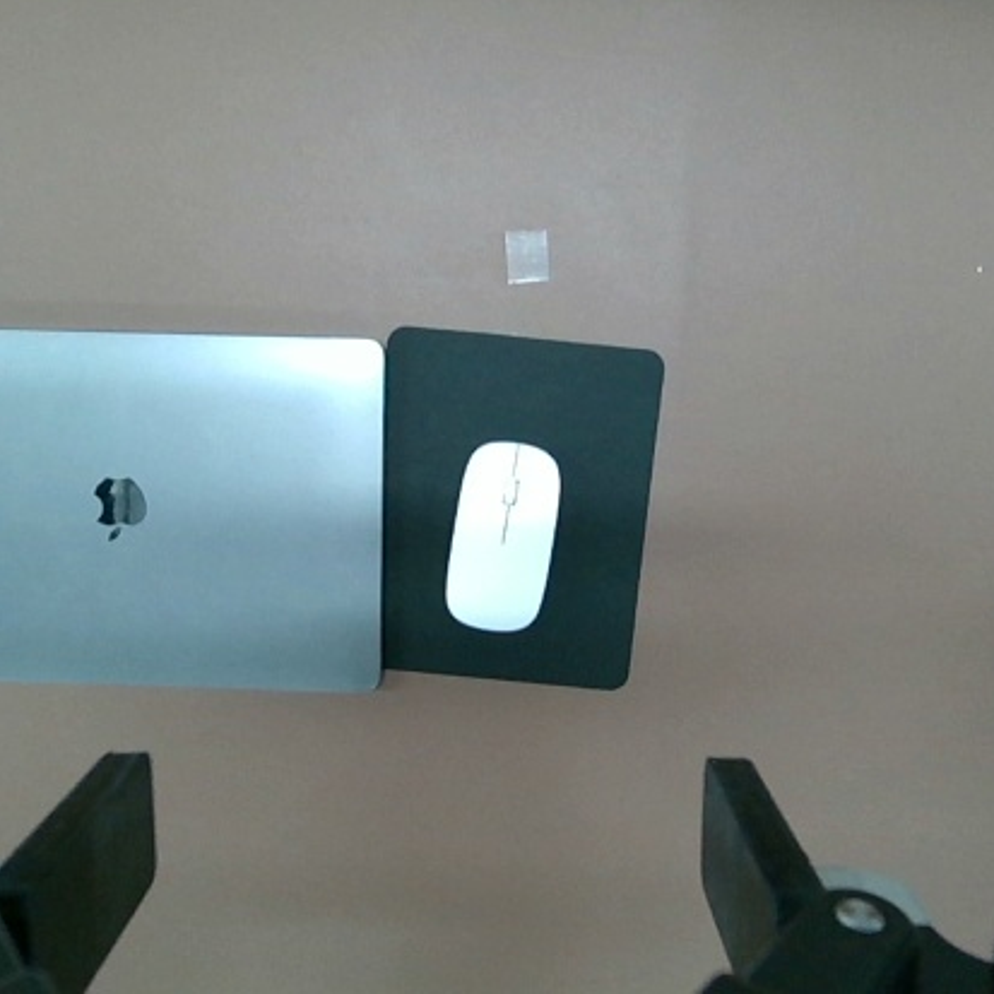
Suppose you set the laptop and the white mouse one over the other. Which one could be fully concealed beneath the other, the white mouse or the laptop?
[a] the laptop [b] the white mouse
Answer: b
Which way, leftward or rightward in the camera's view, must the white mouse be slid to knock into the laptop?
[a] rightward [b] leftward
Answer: b
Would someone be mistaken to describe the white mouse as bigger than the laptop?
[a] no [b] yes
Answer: b
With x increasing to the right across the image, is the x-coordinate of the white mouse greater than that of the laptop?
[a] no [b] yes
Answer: b
